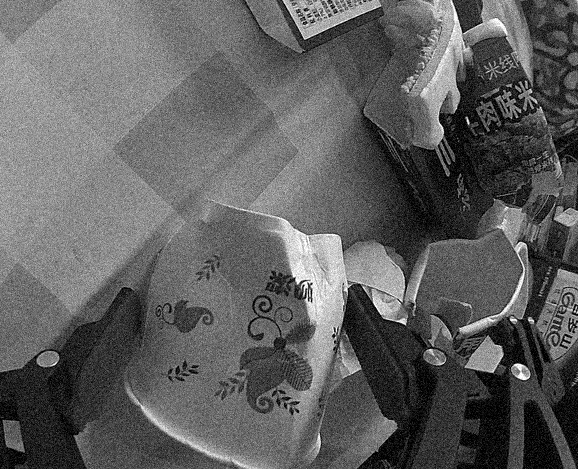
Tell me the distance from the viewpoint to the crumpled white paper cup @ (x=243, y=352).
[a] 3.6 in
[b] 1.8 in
[a]
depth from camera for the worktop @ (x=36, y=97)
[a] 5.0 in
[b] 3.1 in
[b]
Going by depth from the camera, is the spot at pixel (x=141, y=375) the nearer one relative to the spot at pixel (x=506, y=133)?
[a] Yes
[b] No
[a]
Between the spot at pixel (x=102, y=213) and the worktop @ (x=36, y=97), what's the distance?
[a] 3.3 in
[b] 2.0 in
[b]
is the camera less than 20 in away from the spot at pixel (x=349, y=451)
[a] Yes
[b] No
[a]
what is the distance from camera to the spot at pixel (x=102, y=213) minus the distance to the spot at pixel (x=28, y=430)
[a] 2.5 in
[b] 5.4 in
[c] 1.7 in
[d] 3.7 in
[a]
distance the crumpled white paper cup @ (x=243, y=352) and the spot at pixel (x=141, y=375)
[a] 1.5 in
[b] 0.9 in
[a]
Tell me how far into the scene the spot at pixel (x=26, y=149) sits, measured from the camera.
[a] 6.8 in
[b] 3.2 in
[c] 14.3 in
[b]
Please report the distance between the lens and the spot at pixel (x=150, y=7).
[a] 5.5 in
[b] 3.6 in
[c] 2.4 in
[b]
